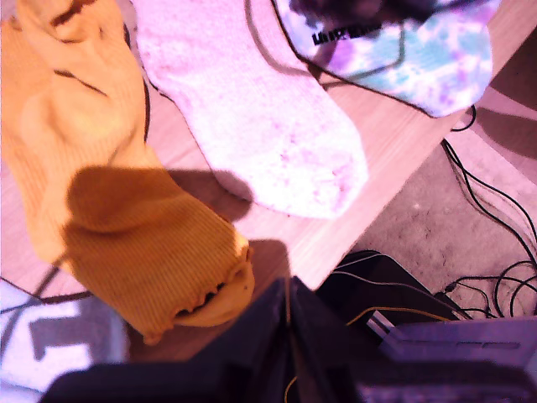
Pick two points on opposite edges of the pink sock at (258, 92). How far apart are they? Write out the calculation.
Physical size ≈ 8.0 cm
Opposite edges: (194, 135), (302, 63)
Apparent size = sqrt((302 - 194)^2 + (135 - 63)^2) = 130 px
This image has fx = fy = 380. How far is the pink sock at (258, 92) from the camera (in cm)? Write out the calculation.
Distance = focal length * physical size / apparent size = 380 * 8.0 / 130 = 23.4 cm
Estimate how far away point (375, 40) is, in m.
0.253
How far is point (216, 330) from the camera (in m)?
0.213
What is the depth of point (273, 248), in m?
0.228
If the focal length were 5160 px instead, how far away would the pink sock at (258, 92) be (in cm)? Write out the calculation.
Distance = focal length * physical size / apparent size = 5160 * 8.0 / 130 = 317.5 cm
